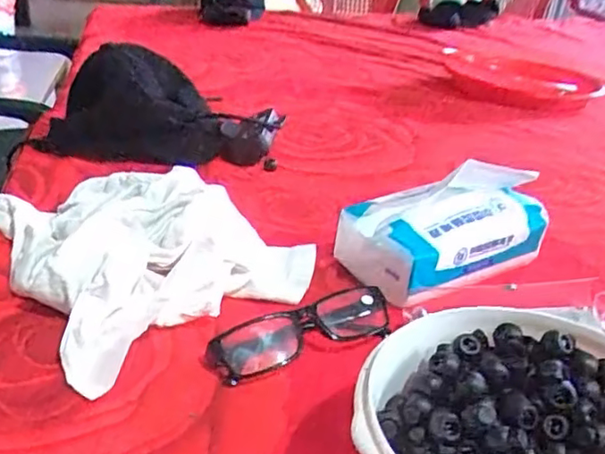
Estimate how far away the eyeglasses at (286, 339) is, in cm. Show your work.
Endpoints: (206, 363), (386, 303)
Real span ≈ 13.2 cm
Span in pixels = sqrt((386 - 206)^2 + (363 - 303)^2) = 190 px
Focal length ≈ 610 px
Depth = focal length * real span / span in pixels = 610 * 13.2 / 190 = 42.4 cm
